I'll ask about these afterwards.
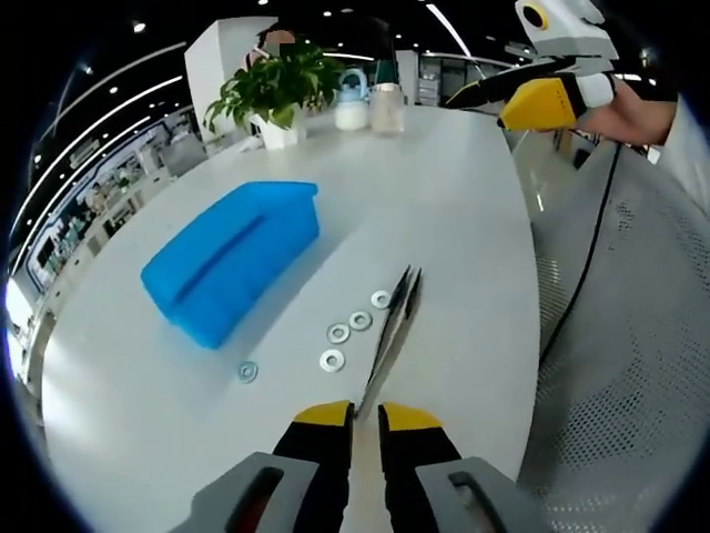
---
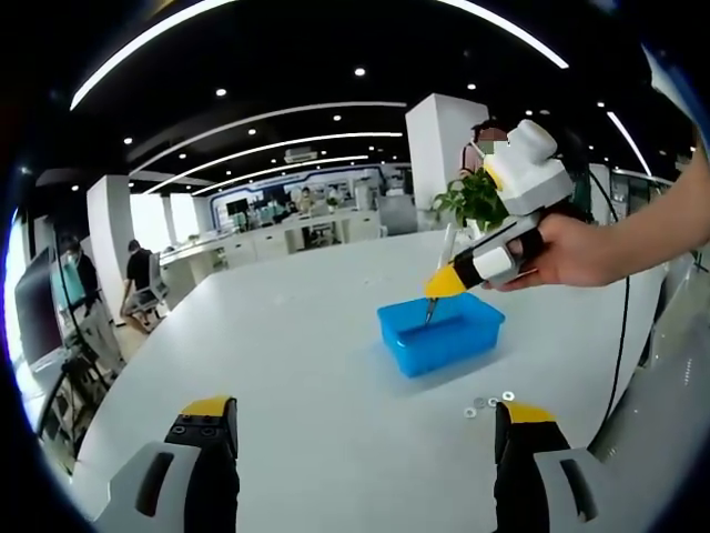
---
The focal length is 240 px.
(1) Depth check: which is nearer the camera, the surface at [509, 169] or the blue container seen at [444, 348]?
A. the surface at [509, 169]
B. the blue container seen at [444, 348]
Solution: A
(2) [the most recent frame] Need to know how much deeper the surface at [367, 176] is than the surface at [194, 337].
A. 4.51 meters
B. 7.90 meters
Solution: A
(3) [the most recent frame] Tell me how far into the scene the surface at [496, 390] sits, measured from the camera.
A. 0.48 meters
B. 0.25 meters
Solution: B
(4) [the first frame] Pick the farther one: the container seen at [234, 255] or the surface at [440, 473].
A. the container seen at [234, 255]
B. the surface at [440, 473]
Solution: A
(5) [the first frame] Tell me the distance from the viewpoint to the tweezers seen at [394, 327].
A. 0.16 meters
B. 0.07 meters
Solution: A
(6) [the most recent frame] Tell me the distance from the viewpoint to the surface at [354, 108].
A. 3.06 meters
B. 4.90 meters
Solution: A
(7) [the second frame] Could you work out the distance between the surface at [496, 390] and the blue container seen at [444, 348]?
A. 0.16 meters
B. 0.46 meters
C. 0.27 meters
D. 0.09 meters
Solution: D
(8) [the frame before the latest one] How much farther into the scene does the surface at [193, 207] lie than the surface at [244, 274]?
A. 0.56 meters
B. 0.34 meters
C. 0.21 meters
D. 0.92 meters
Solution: C
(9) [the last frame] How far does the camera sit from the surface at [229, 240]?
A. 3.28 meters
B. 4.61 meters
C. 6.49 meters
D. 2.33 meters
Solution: D
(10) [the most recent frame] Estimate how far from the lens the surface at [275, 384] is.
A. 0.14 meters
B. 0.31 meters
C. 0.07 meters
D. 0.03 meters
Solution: B
